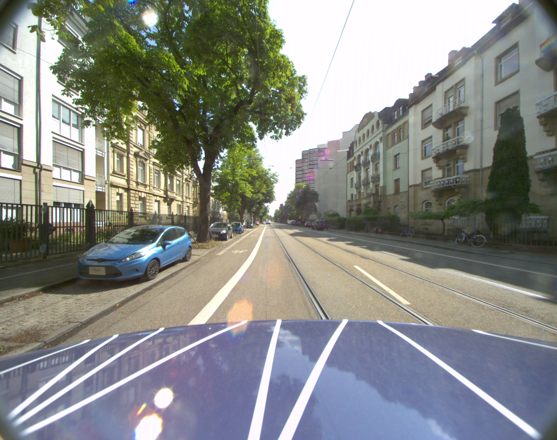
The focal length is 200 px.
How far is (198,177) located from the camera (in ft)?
36.3

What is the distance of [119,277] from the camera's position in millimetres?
4679

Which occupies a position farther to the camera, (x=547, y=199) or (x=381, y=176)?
(x=381, y=176)

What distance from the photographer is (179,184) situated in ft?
102

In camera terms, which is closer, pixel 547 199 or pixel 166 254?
pixel 166 254

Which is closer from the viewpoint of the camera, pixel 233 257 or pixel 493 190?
pixel 233 257

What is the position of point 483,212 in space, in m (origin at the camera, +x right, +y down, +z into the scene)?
(12.26, -0.58, 11.75)

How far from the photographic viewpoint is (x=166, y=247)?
19.3 feet

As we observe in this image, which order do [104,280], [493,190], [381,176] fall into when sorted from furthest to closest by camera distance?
[381,176]
[493,190]
[104,280]

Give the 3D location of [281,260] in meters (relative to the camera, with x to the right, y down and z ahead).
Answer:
(0.09, 1.60, 8.18)

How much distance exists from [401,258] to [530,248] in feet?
20.7

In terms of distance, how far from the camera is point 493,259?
887 centimetres

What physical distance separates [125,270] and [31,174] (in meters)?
13.5

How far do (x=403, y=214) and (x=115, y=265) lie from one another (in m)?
29.7

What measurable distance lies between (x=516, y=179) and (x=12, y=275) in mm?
20605

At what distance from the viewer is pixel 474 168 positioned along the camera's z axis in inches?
660

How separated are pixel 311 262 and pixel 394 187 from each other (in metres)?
26.1

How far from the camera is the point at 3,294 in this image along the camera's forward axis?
4235mm

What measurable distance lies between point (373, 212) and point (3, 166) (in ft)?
102

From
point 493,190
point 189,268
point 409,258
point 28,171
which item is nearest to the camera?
point 189,268

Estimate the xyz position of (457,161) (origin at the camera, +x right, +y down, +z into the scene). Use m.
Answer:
(16.81, -5.77, 18.51)

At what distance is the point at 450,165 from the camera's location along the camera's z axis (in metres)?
19.8

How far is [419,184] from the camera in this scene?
23283 millimetres
